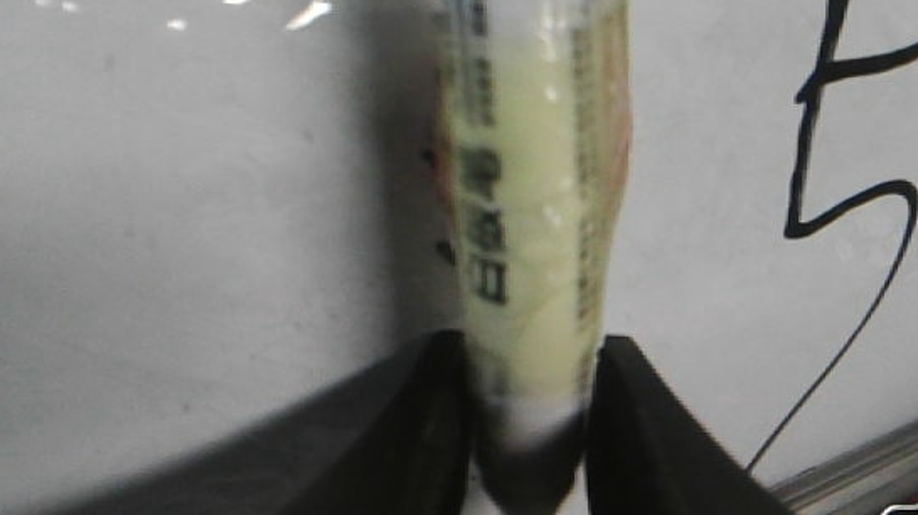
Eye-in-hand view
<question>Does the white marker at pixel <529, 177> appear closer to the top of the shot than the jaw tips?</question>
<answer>Yes.</answer>
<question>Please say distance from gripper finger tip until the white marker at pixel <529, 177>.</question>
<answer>Around 5.2 centimetres, I'd say.</answer>
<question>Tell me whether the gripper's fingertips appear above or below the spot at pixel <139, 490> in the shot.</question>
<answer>The gripper's fingertips appear above the spot at pixel <139, 490> in the shot.</answer>
